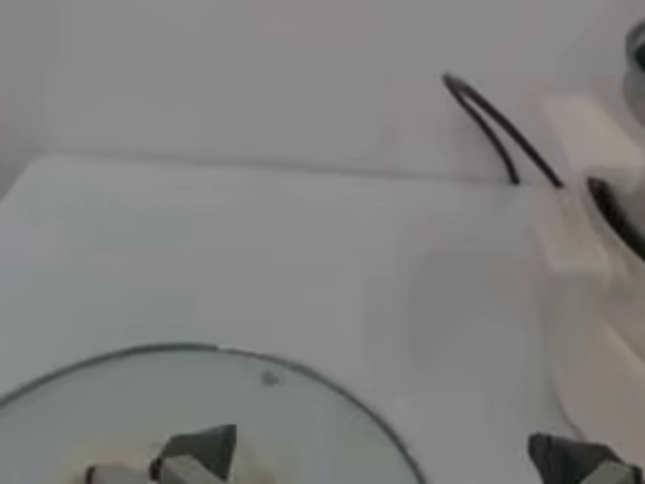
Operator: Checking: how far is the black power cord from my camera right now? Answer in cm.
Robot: 65.6 centimeters.
